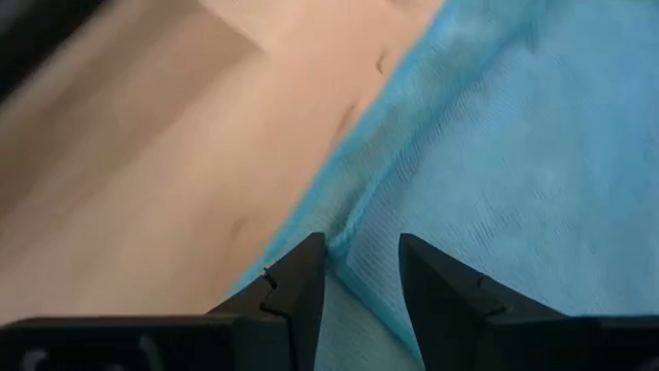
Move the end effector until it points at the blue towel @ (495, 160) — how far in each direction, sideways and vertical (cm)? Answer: right 6.2 cm, then up 1.7 cm
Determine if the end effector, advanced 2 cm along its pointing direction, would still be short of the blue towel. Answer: yes
